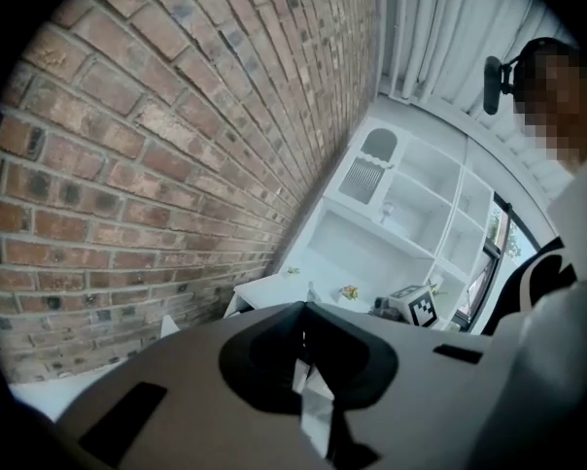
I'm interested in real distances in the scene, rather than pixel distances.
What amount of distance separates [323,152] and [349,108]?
0.38 m

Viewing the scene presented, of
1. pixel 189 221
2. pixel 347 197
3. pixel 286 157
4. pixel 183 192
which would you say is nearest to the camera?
pixel 183 192

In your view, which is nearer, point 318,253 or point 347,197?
point 347,197

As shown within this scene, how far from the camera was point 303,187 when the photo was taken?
84.4cm

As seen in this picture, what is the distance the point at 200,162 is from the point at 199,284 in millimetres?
428

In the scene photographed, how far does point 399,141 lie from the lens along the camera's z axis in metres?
0.66

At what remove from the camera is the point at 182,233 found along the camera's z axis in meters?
0.34

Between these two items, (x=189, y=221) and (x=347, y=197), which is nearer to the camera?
(x=189, y=221)

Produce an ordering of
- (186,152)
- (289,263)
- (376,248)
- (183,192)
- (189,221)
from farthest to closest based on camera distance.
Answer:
(376,248), (289,263), (189,221), (183,192), (186,152)

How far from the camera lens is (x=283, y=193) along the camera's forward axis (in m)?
0.68

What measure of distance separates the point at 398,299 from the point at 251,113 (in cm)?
52.0

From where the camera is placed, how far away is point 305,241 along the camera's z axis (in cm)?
93.9

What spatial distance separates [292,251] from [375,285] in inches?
24.78

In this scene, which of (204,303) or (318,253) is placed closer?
(204,303)

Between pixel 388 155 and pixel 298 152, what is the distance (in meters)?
0.53

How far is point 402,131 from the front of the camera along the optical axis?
0.66 meters

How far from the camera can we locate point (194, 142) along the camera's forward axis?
253 millimetres

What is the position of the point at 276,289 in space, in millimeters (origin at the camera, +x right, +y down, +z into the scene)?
(-77, 245, 632)

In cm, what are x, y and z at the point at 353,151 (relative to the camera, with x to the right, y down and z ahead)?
(34.4, -49.2, 74.6)

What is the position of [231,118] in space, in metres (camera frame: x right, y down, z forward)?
(-0.152, -0.279, 0.286)

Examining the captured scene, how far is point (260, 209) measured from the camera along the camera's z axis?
0.60 meters

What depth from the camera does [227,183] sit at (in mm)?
393

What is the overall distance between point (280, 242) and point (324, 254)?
32.1 cm
